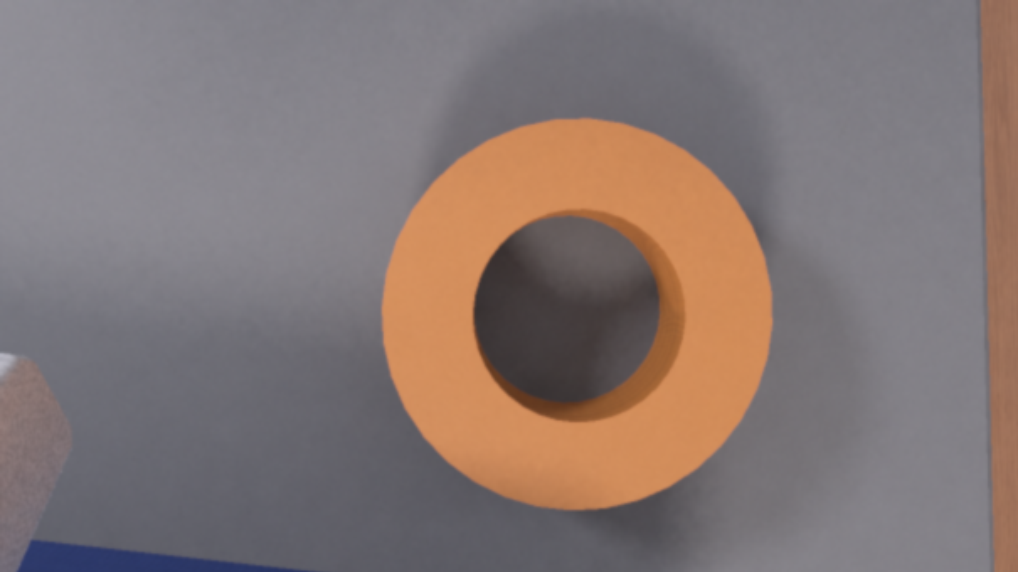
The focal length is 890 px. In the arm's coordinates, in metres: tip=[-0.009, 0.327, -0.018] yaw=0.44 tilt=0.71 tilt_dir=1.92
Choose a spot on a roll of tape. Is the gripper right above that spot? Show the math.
Roll of tape: at (682, 359)
Spot straight below the gripper: (521, 344)
Offset right in the image ≈ 0.024 m
Offset up in the image ≈ 0.000 m
Image right, in the arm's axes = (cos(yaw), sin(yaw)) = (cos(0.44), sin(0.44)) = (0.905, 0.426)
Image up, in the arm's axes = (-sin(yaw), cos(yaw)) = (-0.426, 0.905)
Move = offset right * image right + offset up * image up = 0.024 * (0.905, 0.426) + 0.000 * (-0.426, 0.905) = (0.022, 0.010) m
New position = tip + move = (-0.009, 0.327) + (0.022, 0.010) = (0.013, 0.337) m
Distance to move = sqrt(0.022^2 + 0.010^2) = 0.024 m
Lined up (within 0.02 m)? 0.024 >= 0.02, so no
